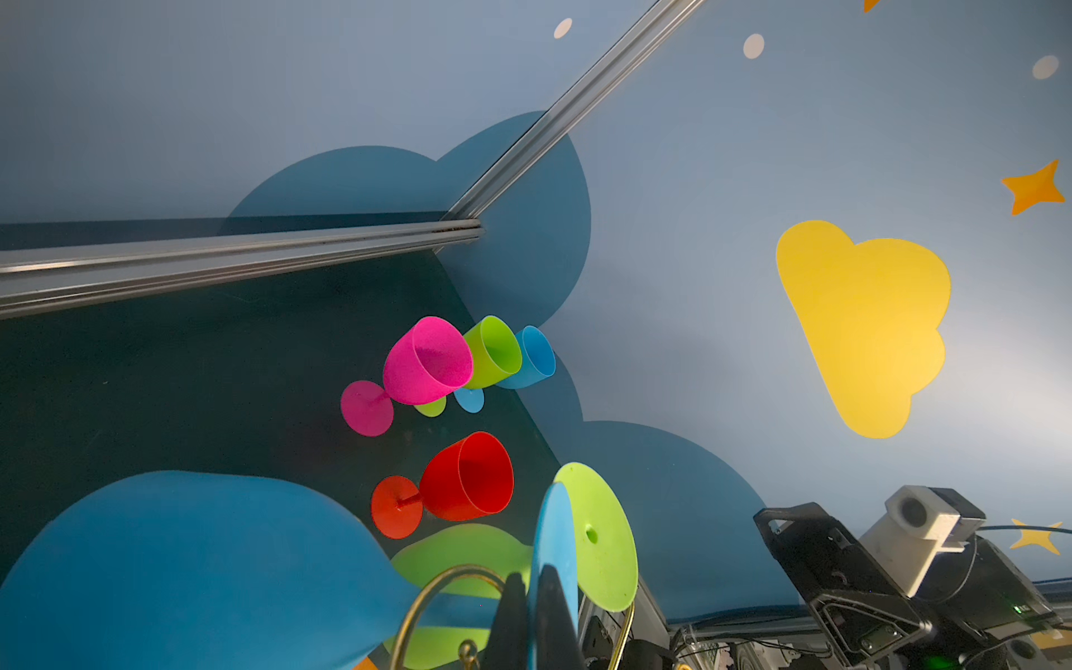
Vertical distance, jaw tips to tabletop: 368 mm
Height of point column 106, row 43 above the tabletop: 216 mm
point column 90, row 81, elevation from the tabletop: 189 mm
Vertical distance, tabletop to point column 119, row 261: 76 mm
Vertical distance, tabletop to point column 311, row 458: 0 mm
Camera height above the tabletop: 436 mm
